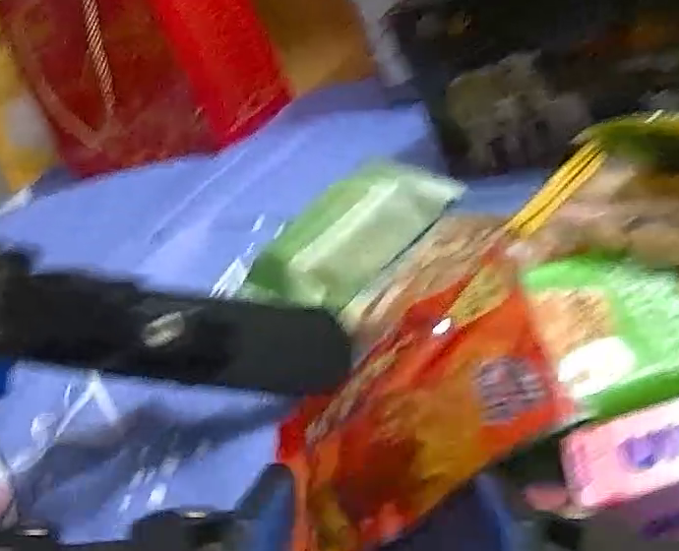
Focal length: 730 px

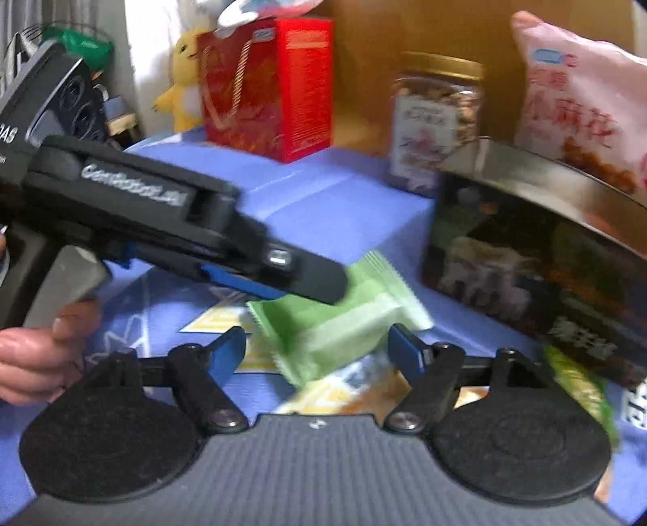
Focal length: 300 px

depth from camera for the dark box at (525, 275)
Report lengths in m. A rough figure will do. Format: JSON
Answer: {"estimate_m": 0.14}
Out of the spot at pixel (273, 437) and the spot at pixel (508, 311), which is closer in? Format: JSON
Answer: {"estimate": "spot at pixel (273, 437)"}
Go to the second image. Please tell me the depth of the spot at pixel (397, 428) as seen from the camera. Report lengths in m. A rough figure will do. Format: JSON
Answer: {"estimate_m": 0.05}
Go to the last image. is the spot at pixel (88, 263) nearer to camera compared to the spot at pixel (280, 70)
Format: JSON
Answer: {"estimate": true}
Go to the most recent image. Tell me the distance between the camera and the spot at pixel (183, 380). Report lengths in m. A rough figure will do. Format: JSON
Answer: {"estimate_m": 0.07}
